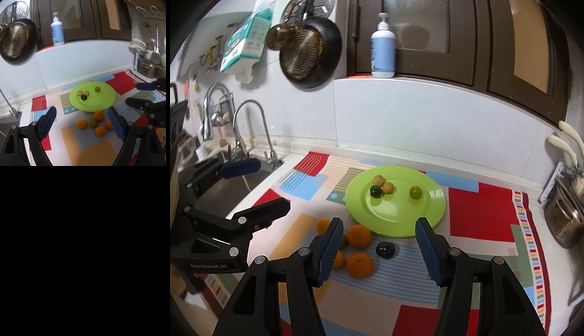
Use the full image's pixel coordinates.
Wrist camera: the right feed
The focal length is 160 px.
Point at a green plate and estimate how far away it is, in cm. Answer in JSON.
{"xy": [431, 209], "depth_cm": 31.8}
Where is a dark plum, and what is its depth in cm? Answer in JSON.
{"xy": [386, 249], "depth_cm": 23.4}
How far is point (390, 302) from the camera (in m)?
0.181
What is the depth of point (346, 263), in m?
0.211
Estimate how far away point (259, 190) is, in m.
0.362
